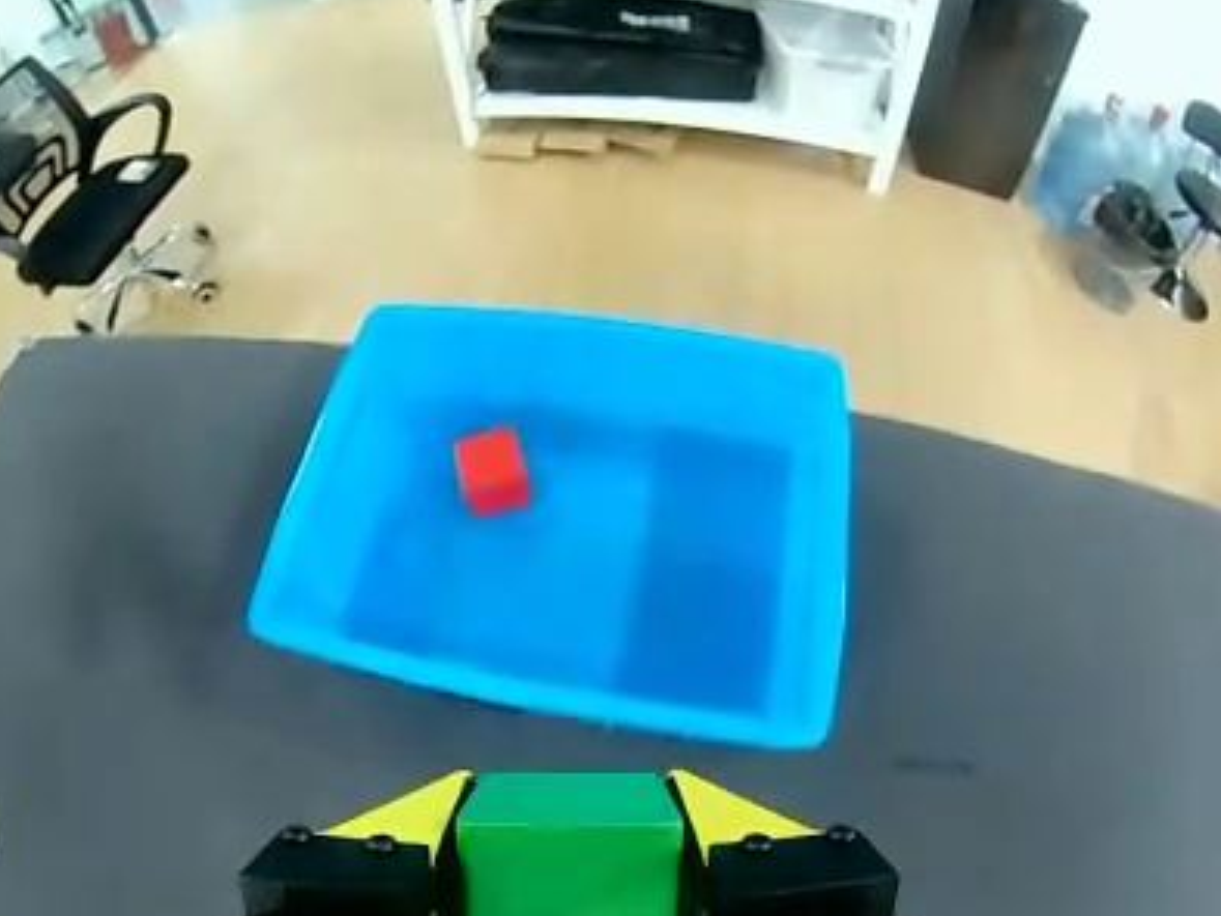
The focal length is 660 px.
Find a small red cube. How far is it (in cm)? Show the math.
Position in the image: (492, 470)
Edge pixels: (482, 433), (502, 514)
Size in the image = sqrt((502 - 482)^2 + (514 - 433)^2) = 83 px
Physical size: about 4.0 cm
Depth = focal length * physical size / size in the image = 660 * 4.0 / 83 = 31.8 cm
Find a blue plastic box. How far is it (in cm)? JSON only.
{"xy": [535, 687], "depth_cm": 22.5}
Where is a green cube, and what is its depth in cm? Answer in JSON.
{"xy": [567, 895], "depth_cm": 8.7}
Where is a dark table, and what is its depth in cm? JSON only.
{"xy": [1033, 756], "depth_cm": 26.4}
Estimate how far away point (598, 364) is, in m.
0.301
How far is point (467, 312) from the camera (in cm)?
28.7
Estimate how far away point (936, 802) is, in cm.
26.2
